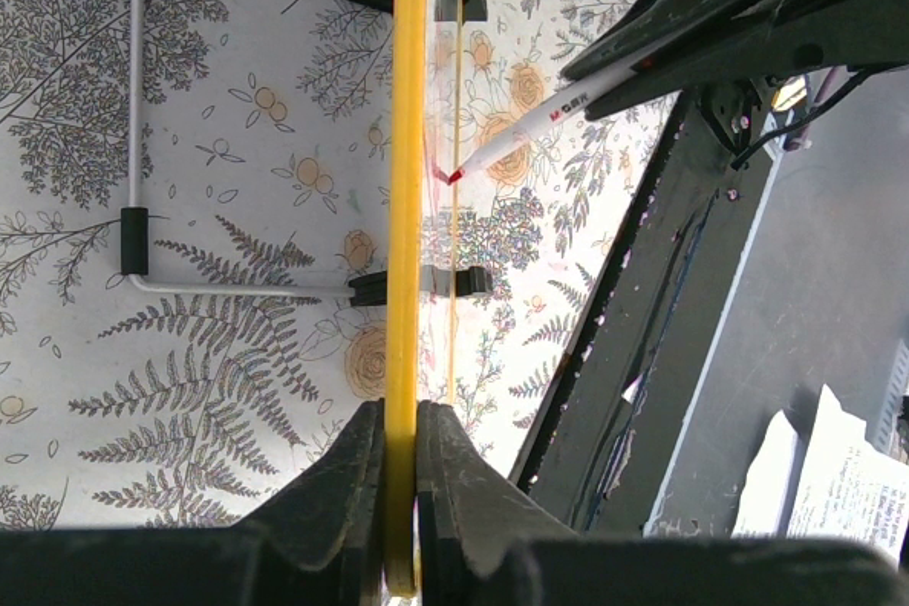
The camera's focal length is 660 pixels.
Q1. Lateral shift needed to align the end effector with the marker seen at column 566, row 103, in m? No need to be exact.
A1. Right: 0.06 m

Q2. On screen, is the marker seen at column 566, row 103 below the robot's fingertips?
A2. No

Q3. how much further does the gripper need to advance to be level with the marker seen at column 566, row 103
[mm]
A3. 136 mm

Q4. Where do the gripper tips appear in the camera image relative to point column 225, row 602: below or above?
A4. Above

